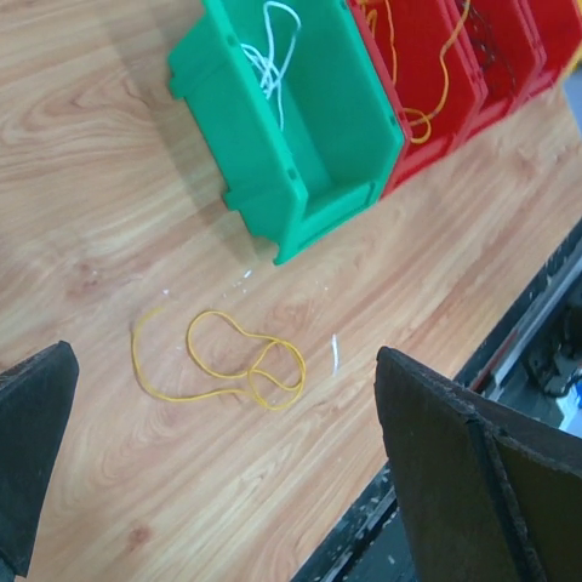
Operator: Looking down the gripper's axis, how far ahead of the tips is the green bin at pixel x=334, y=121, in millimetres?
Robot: approx. 293 mm
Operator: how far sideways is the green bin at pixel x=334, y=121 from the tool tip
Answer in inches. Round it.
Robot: right by 3 in
